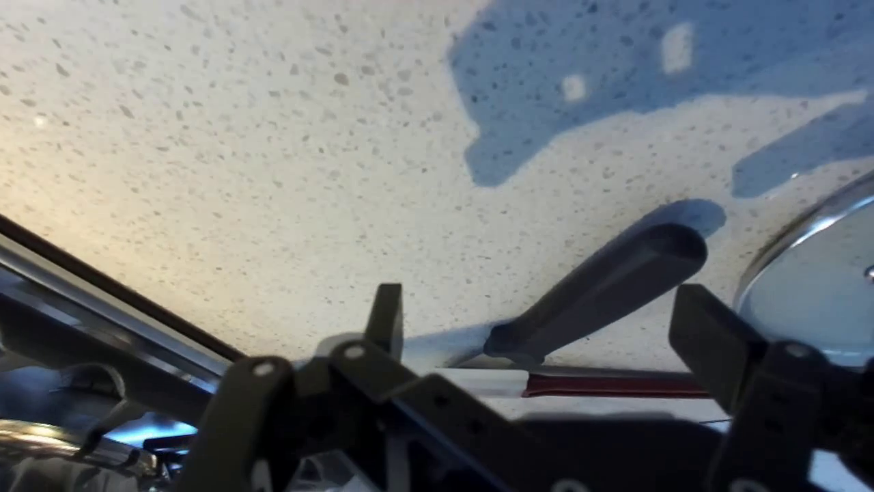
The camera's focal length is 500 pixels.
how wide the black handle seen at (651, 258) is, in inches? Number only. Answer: 1.1
